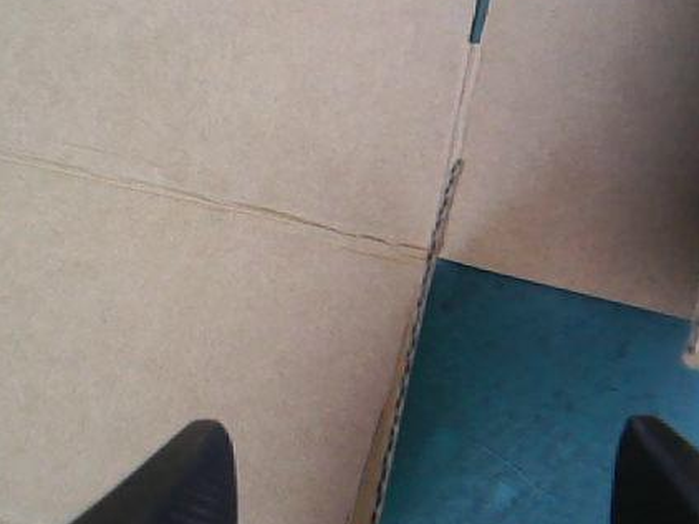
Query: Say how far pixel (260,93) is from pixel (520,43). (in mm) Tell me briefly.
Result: From pixel (260,93) to pixel (520,43) it is 77 mm.
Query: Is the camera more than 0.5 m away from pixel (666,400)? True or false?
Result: False
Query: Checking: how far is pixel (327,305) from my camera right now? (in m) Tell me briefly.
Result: From the viewpoint of this photo, pixel (327,305) is 0.236 m away.
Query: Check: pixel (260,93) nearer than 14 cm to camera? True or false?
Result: False
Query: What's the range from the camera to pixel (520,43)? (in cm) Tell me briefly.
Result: Measured from the camera, pixel (520,43) is 22.2 cm away.
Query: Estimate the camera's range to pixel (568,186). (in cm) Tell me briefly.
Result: Measured from the camera, pixel (568,186) is 21.8 cm away.
